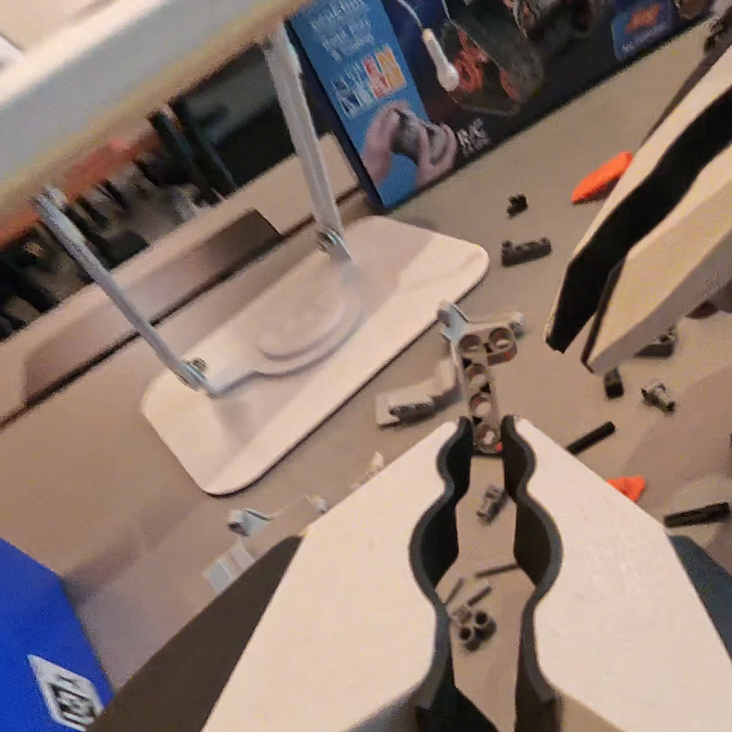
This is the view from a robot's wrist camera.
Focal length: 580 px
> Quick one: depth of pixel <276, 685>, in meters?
0.07 m
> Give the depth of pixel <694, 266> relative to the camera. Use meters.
0.12 m
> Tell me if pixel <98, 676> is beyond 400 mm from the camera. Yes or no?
no
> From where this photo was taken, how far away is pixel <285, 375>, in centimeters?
39 cm
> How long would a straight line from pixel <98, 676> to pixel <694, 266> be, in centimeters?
29 cm
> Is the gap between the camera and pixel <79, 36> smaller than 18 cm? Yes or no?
no
